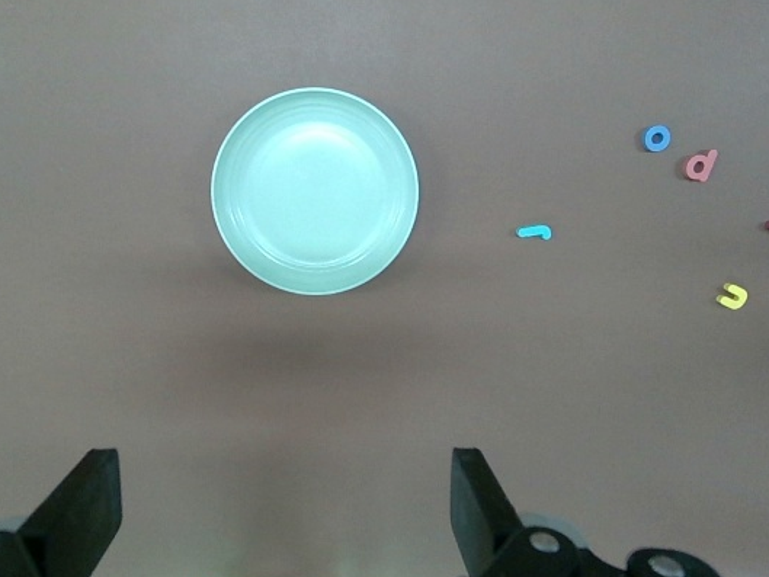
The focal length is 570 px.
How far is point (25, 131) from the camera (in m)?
0.549
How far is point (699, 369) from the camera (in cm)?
59.5
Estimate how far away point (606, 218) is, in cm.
56.4
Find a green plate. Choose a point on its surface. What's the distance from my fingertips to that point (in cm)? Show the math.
Where the fingertips would meet: pixel (287, 462), depth ≈ 16.4 cm
Green plate: pixel (313, 176), depth ≈ 55.2 cm
Ahead = object depth − fingertip depth = 55.2 − 16.4 = 38.8 cm
Right of the fingertips ≈ 0.1 cm
Down from the fingertips ≈ -13.3 cm
Straight-line distance = √(ahead² + right² + down²) = √(38.8² + 0.1² + (-13.3)²) = 41.0 cm
